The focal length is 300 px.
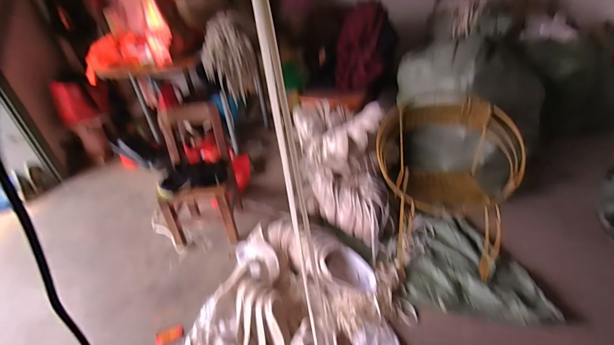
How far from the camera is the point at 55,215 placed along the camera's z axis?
66.27 inches

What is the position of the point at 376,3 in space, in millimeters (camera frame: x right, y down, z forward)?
(429, -1043, 1844)

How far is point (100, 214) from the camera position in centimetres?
172.0

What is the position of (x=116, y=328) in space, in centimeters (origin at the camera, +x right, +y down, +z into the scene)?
(-79.7, 65.0, 125.1)

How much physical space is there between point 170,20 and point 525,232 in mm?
2241

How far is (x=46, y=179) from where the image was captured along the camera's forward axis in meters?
2.02

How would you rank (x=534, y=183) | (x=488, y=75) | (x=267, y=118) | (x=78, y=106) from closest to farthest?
(x=488, y=75), (x=534, y=183), (x=78, y=106), (x=267, y=118)

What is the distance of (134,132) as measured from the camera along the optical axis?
241.6cm

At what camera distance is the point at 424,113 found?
1346 millimetres

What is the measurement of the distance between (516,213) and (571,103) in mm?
688

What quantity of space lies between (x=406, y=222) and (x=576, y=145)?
122.9 cm

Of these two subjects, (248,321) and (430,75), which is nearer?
(248,321)

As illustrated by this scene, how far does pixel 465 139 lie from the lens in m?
1.53

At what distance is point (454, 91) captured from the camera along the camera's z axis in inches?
58.99

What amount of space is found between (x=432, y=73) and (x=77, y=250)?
6.629 feet

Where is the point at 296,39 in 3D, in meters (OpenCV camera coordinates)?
(-0.081, -0.977, 2.200)

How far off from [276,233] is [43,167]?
5.783 ft

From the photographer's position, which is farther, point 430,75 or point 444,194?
point 430,75

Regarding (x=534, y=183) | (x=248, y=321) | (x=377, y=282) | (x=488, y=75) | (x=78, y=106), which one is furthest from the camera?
(x=78, y=106)

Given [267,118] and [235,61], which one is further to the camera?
[267,118]

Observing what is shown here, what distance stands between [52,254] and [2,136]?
0.89 m

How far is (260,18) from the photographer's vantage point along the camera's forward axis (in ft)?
6.87

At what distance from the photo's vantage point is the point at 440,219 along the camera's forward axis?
1.60 m
